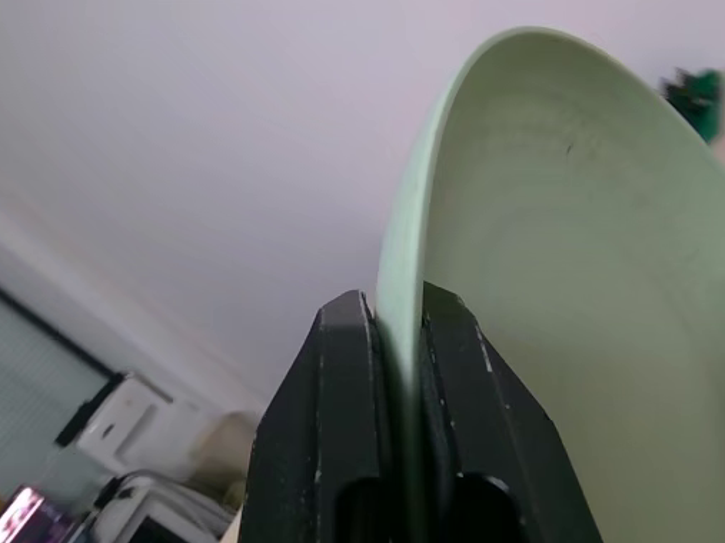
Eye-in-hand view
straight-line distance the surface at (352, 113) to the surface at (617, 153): 64.8 centimetres
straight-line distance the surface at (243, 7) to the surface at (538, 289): 73.1 centimetres
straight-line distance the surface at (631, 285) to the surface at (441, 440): 13.7 centimetres
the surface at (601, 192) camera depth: 17.8 centimetres
